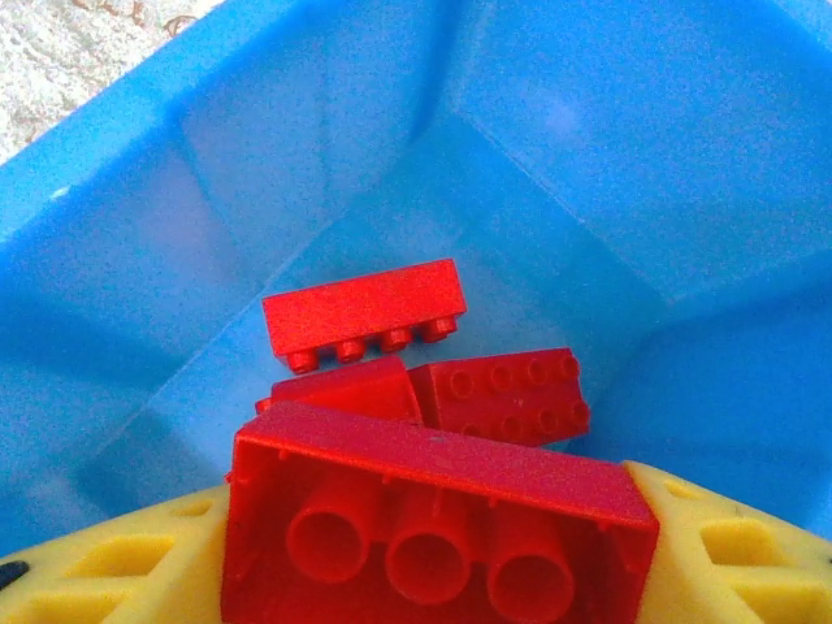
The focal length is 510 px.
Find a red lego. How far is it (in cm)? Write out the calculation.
Location: (336, 317)
Opposite edges: (270, 338), (462, 295)
Apparent span = √((462 − 270)² + (338 − 295)²) = 197 px
True span ≈ 6.2 cm
Depth = focal length × true span / apparent span = 510 × 6.2 / 197 = 16.1 cm
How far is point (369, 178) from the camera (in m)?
0.20
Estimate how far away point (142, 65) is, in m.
0.09
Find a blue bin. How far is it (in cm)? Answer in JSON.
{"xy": [616, 163], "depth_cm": 17.2}
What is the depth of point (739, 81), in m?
0.12
